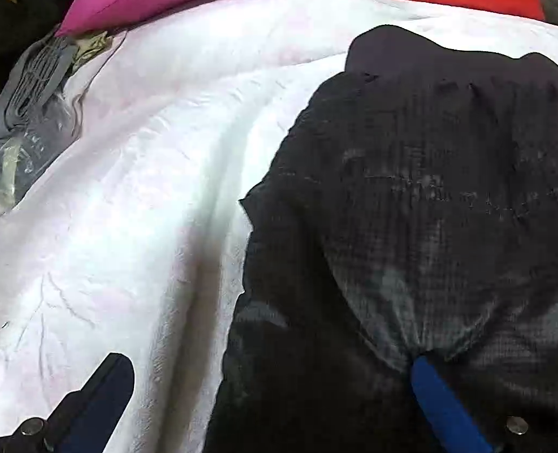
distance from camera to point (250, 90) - 34.3 centimeters
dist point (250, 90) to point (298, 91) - 6.0 centimeters
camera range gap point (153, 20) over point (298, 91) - 10.6 centimeters
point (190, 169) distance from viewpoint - 25.9 centimeters
